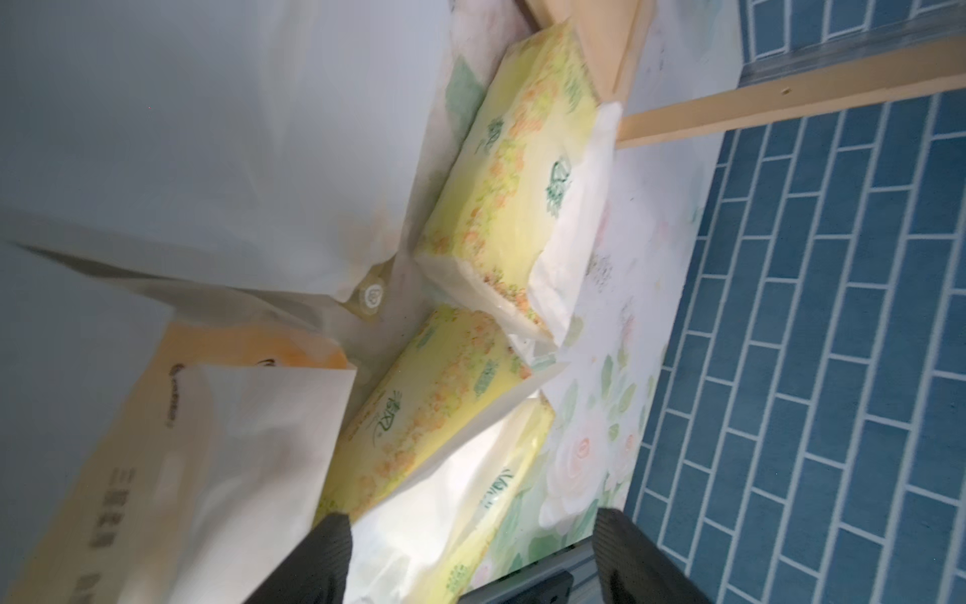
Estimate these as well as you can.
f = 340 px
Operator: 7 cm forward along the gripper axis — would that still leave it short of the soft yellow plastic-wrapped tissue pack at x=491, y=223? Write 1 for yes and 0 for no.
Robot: 1
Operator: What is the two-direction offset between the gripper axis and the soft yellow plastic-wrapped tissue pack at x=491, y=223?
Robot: right: 0.8 cm and up: 5.8 cm
